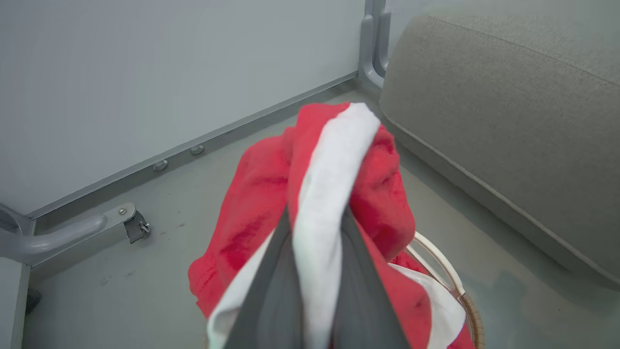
[request] What distance is pixel <165, 62> from the camera at? Give it in cm. Just the number.
[reply] 45.8
[request] What distance is pixel <444, 115> from the camera at? Give it in cm. Just the number.
[reply] 41.3
[request] What distance is pixel <206, 159> from the camera at? Give it in cm. Just the number.
[reply] 65.7
[request] What distance is pixel <535, 231> from the camera at? Give it in cm. Just the number.
[reply] 37.8
[request] What distance is pixel <358, 64> from the camera at? Give it in cm. Just the number.
[reply] 74.6
[request] What distance is pixel <511, 175> from the camera at? Give it in cm. Just the number.
[reply] 36.1
[request] Now find how far pixel <206, 159> is from pixel <566, 225>. Give it in cm. Just the number.
[reply] 75.2
[request] Find the real distance, not the image one, between pixel <511, 175> and pixel <444, 115>. Give it in cm. Just the number.
[reply] 14.1
